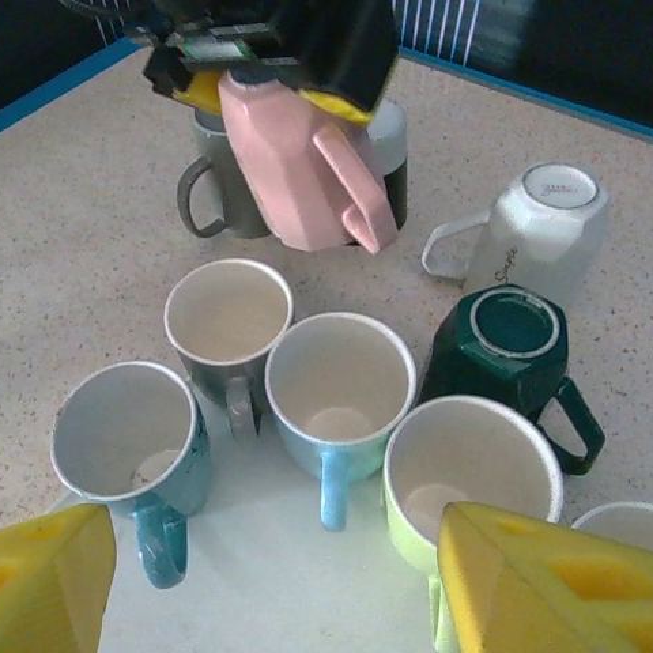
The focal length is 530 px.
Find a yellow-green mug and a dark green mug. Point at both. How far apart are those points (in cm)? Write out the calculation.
Yellow-green mug: pixel (460, 448), depth ≈ 30.1 cm
Dark green mug: pixel (499, 347), depth ≈ 28.4 cm
Difference in the image plane ≈ 6.0 cm
Depth difference = 30.1 − 28.4 = 1.7 cm
Straight-line distance = √(difference in the image plane² + depth difference²) = √(6.0² + 1.7²) = 6.2 cm
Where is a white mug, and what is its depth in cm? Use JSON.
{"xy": [544, 225], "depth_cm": 33.9}
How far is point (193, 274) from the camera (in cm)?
34.6
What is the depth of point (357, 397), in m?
0.362
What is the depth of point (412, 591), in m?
0.320
